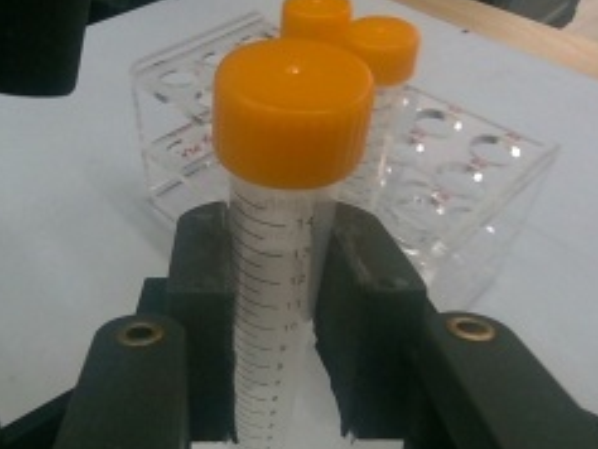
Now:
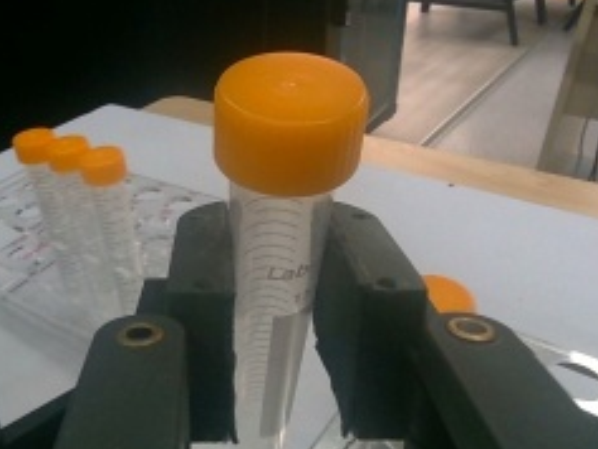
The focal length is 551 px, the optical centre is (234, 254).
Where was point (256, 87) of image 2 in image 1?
moved
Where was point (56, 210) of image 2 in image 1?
hidden
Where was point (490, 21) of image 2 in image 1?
out of view
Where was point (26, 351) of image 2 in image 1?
hidden
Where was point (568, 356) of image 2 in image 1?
out of view
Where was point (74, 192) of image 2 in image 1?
hidden
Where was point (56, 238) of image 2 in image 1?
hidden
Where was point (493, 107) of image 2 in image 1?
out of view
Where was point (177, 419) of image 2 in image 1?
on the gripper
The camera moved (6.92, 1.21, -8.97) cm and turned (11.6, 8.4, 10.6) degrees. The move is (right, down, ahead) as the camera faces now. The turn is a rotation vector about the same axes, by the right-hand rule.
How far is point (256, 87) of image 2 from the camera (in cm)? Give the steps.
Same point in image 1: it moved, so can't triangulate
Estimated depth ~ 6.8 cm
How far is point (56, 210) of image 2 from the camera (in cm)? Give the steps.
Same point in image 1: hidden, so can't triangulate
Estimated depth ~ 29.0 cm
